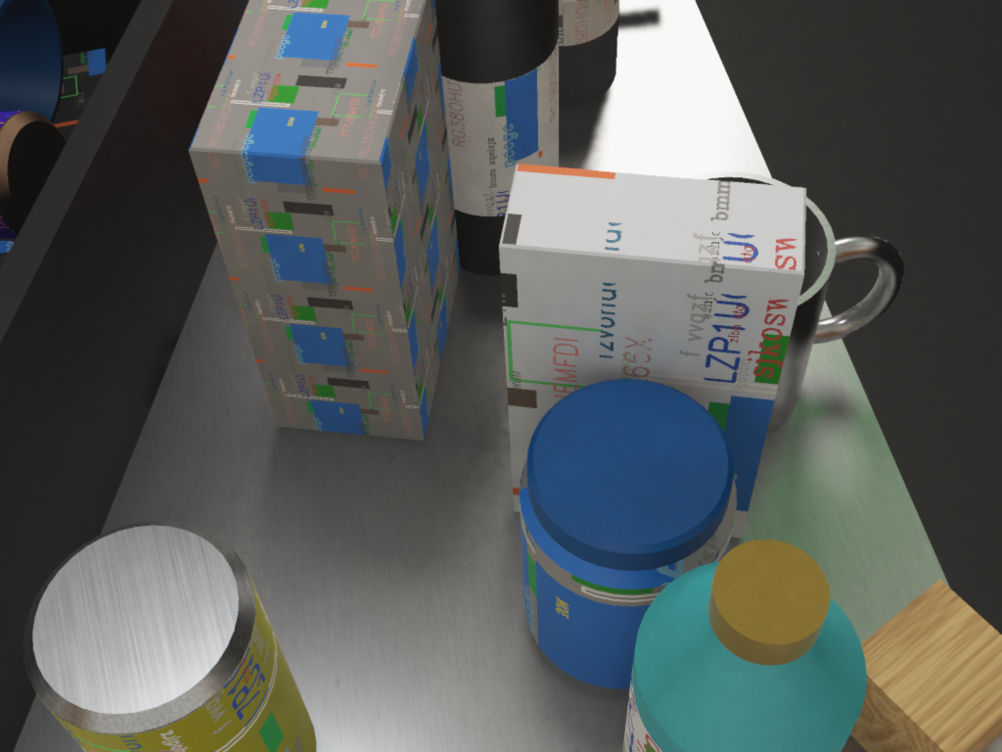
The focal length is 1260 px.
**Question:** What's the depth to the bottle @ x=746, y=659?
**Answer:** approximately 33 centimetres

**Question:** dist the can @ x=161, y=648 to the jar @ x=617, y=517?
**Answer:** approximately 14 centimetres

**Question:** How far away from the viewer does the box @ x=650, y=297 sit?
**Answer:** approximately 39 centimetres

